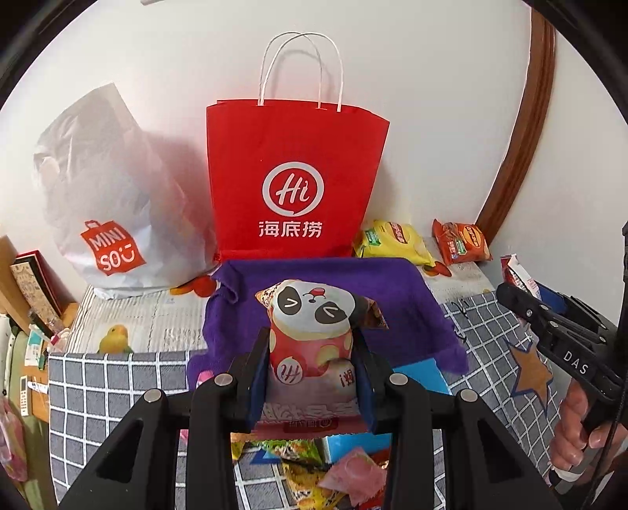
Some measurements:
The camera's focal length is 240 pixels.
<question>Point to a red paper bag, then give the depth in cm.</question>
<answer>(x=294, y=177), 29.9 centimetres</answer>
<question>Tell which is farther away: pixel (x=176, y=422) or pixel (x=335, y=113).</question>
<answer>pixel (x=335, y=113)</answer>
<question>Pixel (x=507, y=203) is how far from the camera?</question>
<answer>48.0 centimetres</answer>
